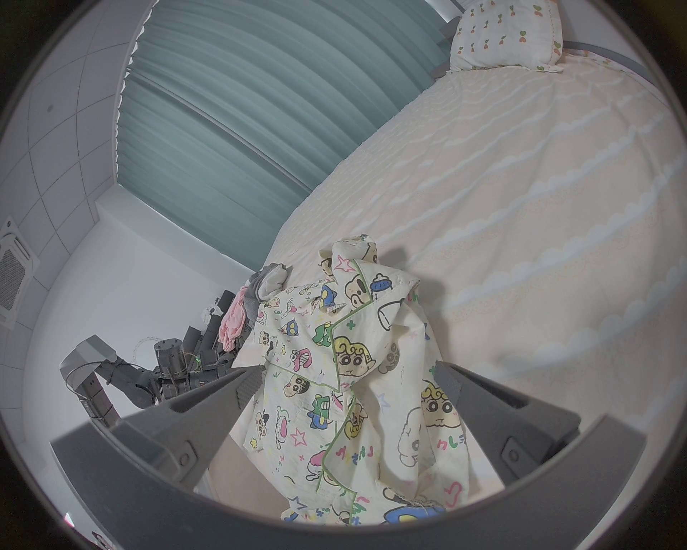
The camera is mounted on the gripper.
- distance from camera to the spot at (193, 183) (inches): 59.7
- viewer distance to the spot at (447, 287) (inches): 7.2
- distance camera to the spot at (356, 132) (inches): 45.6
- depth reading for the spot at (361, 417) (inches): 6.1
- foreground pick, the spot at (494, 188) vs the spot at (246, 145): spot at (494, 188)
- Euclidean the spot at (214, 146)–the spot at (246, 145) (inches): 13.6
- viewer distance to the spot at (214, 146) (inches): 48.7
